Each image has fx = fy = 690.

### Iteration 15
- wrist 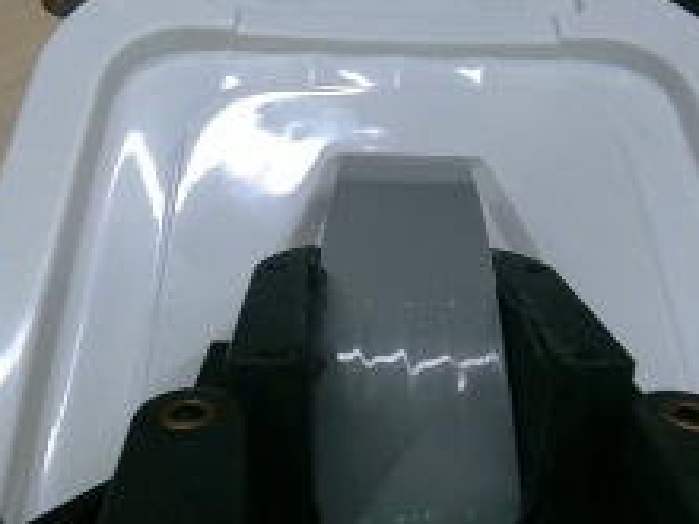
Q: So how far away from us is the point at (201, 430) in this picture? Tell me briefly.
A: Maybe 7.1 centimeters.
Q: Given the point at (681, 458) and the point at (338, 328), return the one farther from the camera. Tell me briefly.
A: The point at (338, 328) is the more distant one.

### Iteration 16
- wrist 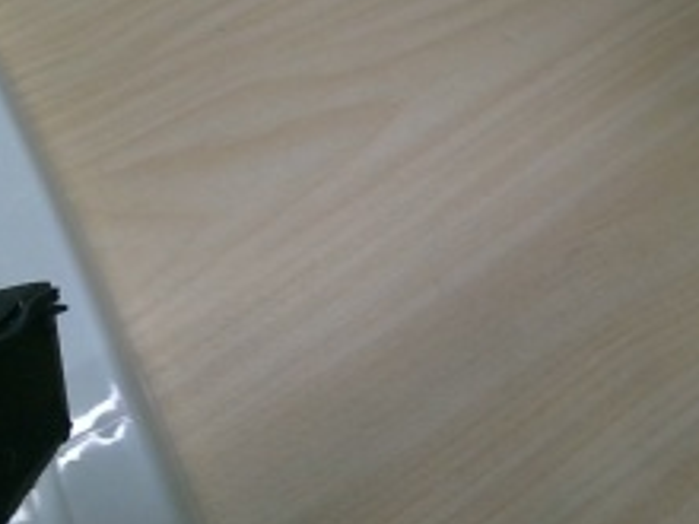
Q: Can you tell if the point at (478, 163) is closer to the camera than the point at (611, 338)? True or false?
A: false
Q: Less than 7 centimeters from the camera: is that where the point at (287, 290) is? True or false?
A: false
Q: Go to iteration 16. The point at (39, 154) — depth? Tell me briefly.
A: The camera is 17.4 centimeters from the point at (39, 154).

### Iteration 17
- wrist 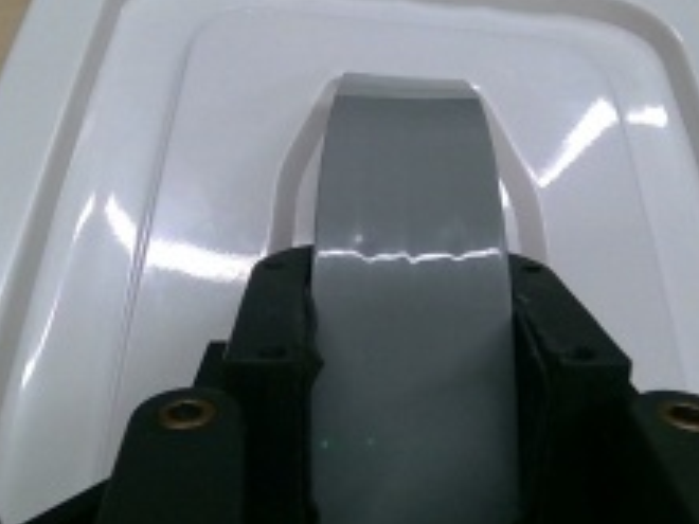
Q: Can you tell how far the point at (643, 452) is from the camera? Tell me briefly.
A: It's roughly 6.7 centimeters from the lens.
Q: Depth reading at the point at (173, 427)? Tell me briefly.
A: 6.9 centimeters from the camera.
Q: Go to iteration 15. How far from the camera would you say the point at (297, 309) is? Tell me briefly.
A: Maybe 9.0 centimeters.
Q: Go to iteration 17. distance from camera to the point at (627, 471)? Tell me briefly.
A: Roughly 7.0 centimeters from the viewpoint.
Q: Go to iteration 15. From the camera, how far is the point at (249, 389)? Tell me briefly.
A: Depth: 7.9 centimeters.
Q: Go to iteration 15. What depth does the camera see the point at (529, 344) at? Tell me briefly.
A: It's about 8.7 centimeters away.
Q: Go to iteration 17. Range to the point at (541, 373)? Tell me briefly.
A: I'd say 7.7 centimeters.
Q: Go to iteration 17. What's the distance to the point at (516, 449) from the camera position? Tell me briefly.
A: 8.4 centimeters.
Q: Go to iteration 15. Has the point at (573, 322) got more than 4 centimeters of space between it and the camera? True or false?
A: true
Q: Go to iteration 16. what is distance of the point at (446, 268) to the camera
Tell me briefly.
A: The depth is 15.5 centimeters.
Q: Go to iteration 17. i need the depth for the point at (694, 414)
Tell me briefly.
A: Roughly 7.1 centimeters.
